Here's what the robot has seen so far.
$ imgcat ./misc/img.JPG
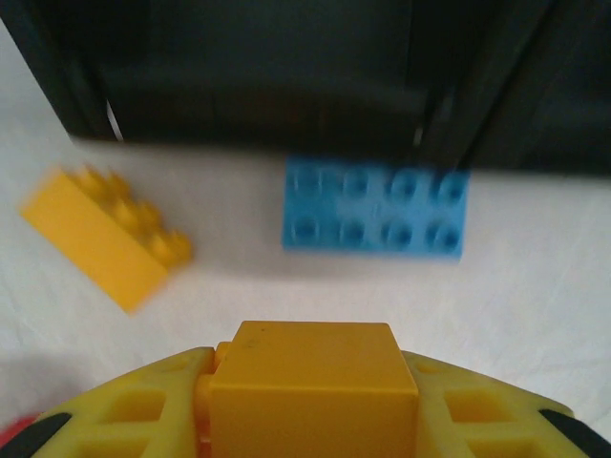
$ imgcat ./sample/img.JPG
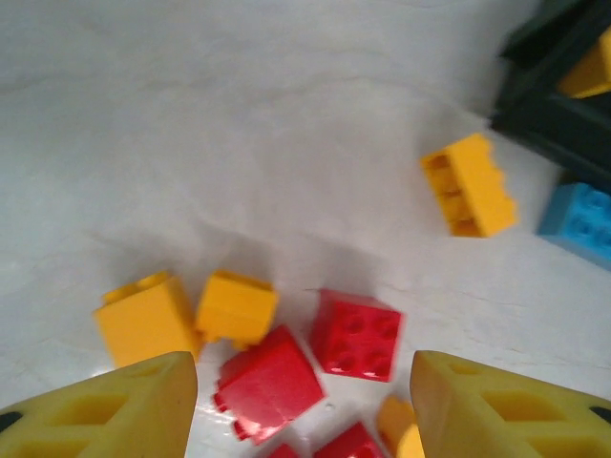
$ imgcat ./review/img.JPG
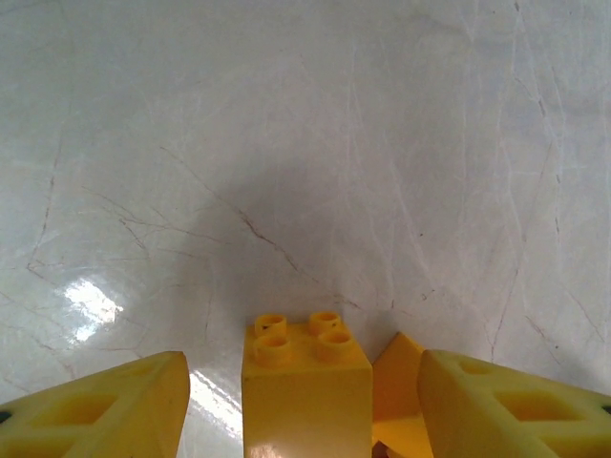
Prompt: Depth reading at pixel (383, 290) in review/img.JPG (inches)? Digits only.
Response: 4.8

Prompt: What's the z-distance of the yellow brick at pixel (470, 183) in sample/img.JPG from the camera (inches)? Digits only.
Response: 6.9

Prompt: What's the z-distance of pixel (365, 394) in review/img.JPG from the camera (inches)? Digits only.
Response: 3.5

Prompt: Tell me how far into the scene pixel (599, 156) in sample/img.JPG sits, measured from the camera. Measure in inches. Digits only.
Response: 7.1

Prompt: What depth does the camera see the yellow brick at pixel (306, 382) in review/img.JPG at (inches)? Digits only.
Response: 3.4

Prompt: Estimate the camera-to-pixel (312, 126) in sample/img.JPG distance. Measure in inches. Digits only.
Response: 7.8

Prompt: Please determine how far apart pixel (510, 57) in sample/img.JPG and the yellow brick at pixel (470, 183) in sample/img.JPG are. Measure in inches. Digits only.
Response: 3.5

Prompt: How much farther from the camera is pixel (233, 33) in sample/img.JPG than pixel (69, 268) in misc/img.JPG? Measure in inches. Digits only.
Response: 1.8

